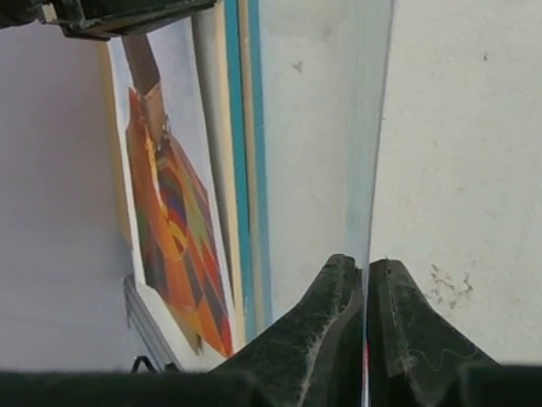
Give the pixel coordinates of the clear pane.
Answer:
[320, 32]

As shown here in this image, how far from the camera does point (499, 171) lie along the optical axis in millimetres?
214

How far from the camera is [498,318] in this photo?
0.23 meters

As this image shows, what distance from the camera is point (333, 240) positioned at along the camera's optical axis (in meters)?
0.34

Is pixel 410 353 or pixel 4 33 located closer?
pixel 410 353

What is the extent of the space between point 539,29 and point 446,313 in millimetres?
132

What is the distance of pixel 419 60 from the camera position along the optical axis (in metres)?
0.24

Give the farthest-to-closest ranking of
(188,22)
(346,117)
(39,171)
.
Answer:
(39,171)
(188,22)
(346,117)

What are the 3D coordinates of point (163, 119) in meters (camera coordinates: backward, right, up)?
(-0.581, -0.097, 0.079)

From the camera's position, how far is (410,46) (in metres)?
0.25

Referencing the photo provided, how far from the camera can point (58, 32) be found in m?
0.75

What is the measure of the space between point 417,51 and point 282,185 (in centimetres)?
16.4

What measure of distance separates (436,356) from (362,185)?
0.23 m

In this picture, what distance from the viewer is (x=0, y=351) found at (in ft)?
2.89

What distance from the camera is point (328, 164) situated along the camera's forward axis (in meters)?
0.33

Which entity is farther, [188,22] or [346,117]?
[188,22]

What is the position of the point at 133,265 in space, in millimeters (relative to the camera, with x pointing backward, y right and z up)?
(-921, -195, -90)

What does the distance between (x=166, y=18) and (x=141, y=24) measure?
0.051 ft
